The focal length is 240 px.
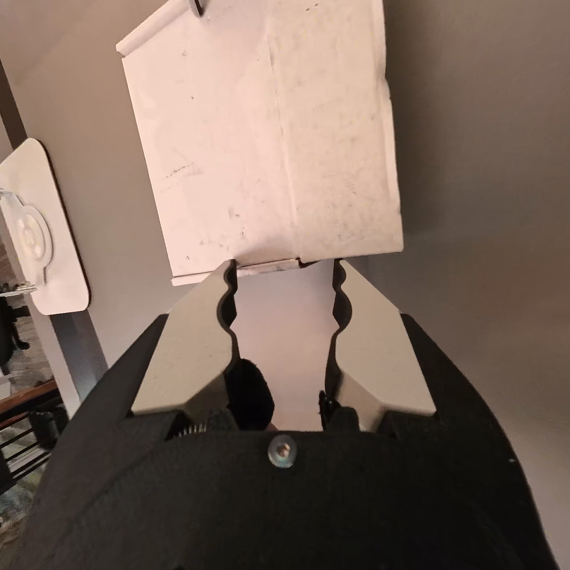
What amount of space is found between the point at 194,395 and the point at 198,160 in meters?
0.14

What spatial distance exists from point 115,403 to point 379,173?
131 millimetres

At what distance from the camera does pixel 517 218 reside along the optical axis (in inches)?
5.20

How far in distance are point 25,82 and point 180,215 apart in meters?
0.34

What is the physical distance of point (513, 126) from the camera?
12.5 centimetres

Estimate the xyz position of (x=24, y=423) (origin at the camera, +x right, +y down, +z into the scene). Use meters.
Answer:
(-2.825, 1.505, 2.594)

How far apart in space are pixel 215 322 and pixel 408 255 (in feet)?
0.43

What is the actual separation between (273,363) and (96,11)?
1.199 feet

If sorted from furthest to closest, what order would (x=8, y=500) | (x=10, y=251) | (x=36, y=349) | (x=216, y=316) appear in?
1. (x=8, y=500)
2. (x=36, y=349)
3. (x=10, y=251)
4. (x=216, y=316)

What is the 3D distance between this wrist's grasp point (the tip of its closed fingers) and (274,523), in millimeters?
125

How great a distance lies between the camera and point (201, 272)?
0.546 ft

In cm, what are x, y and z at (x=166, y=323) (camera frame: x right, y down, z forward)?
(-4.3, 1.4, 8.7)

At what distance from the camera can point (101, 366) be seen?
1.152ft

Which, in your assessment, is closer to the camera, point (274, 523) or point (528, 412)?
point (274, 523)

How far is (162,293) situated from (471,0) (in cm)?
31.1

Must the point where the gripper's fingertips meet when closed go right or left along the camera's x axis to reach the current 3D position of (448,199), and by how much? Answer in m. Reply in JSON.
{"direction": "right", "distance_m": 0.097}

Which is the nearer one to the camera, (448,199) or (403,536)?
(403,536)

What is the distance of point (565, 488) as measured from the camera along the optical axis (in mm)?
148

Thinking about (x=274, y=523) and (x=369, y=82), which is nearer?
(x=274, y=523)

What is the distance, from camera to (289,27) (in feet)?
0.37

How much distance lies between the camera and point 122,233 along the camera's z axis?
0.890 ft

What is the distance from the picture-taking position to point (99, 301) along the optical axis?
1.046ft

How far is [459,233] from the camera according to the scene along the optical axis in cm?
14.4

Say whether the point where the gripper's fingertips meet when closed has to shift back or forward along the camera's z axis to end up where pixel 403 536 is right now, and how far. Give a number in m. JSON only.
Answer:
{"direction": "back", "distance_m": 0.113}

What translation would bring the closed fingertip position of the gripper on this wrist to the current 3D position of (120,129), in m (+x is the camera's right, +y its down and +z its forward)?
(-0.165, -0.141, 0.088)

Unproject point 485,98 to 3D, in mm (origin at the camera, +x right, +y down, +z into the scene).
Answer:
(107, -99, 127)

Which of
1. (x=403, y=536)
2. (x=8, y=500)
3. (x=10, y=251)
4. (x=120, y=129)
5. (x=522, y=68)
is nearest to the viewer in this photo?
(x=403, y=536)
